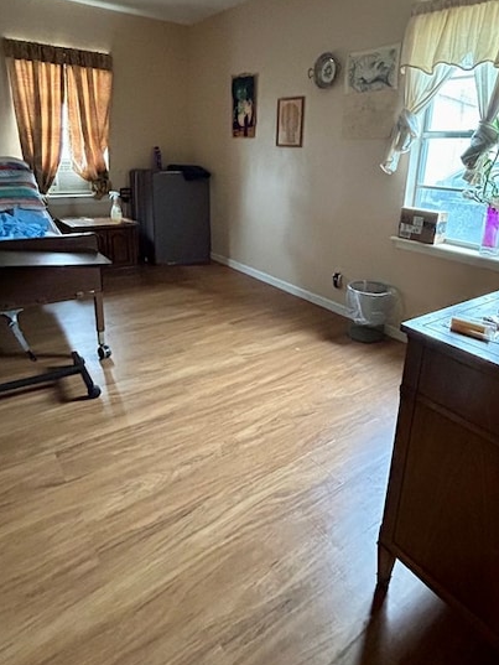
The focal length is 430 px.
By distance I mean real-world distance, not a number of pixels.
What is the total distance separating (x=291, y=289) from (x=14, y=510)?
2696 mm

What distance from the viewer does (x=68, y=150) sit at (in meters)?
4.17

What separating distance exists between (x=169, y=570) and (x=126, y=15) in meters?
4.75

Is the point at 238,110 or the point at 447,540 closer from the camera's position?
the point at 447,540

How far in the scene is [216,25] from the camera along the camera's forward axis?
386 centimetres

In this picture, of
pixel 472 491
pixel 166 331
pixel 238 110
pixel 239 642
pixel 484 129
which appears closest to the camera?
pixel 472 491

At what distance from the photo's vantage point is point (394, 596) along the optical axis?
1.41 metres

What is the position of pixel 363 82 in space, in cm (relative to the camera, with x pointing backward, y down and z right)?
(-268, -175, 80)

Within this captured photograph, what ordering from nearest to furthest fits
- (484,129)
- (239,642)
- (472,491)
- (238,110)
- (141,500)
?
(472,491), (239,642), (141,500), (484,129), (238,110)

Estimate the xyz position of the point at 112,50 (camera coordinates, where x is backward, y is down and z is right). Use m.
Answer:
(-3.98, -2.88, -1.40)

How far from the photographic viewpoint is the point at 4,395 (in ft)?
7.59

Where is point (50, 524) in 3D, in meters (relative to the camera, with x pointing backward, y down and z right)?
(-1.64, 0.62, -0.67)

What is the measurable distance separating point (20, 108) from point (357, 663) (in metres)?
4.51

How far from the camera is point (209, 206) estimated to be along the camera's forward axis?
4600 millimetres

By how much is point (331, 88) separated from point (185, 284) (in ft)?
7.02

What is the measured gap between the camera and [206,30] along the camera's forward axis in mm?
4013

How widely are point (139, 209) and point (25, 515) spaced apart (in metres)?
3.51

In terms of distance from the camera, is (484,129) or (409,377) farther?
(484,129)

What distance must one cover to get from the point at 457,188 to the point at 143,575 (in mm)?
2460

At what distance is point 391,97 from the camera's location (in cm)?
255

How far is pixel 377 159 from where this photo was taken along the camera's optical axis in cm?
280

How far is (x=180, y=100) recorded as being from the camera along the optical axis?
14.9 feet

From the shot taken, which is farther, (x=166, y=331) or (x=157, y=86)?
(x=157, y=86)
